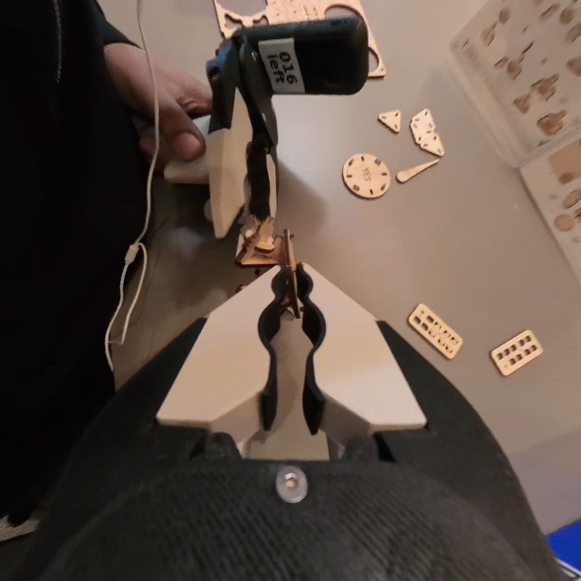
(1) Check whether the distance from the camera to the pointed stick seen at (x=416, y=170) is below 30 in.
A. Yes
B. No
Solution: A
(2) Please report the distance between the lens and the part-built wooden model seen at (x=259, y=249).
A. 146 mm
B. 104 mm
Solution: A
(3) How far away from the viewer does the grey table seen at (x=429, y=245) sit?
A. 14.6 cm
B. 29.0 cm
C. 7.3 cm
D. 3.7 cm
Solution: B
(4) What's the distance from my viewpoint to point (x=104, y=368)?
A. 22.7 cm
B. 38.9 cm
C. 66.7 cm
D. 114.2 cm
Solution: A
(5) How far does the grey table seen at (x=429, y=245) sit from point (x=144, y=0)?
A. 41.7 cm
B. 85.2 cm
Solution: A
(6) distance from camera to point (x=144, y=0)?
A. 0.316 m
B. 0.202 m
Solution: A
